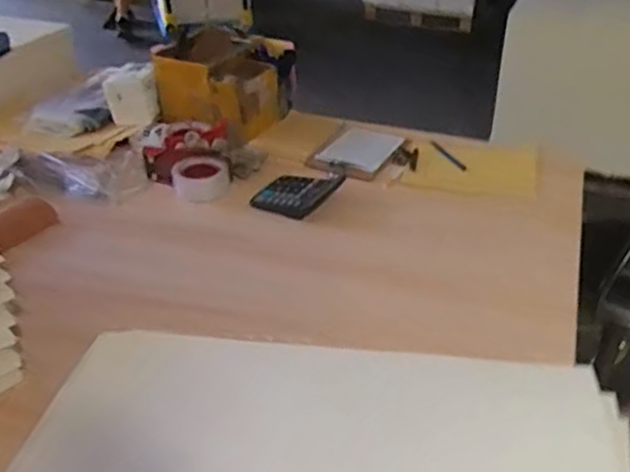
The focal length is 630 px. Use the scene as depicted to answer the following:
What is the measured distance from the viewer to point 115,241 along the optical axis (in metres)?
1.036

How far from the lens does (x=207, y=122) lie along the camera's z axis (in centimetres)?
127.5

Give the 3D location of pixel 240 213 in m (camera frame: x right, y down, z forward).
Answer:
(-0.114, -0.037, 1.089)

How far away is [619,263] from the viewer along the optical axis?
3.534 feet

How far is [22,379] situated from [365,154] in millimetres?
712

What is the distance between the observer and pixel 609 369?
4.712 ft

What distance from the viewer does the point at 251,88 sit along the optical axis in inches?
51.59

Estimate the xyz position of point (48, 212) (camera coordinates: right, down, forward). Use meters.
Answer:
(-0.406, -0.036, 1.084)

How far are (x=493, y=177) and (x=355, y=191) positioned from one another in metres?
0.281

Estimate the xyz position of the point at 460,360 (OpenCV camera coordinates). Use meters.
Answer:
(0.162, 0.136, 0.669)

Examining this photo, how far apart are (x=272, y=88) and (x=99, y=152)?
1.160 feet

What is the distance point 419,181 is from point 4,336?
2.375ft

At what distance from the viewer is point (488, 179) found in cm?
119.8

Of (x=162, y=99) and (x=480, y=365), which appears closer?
(x=480, y=365)

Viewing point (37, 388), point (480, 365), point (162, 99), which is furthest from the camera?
point (162, 99)

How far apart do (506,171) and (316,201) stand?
1.283ft

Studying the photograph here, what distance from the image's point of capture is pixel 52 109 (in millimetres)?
1361

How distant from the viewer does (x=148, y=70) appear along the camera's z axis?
1396 millimetres

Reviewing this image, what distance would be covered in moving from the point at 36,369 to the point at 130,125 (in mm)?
662

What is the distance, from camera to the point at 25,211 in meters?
1.072

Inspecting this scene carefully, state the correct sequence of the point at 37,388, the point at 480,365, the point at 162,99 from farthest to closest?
the point at 162,99 → the point at 37,388 → the point at 480,365
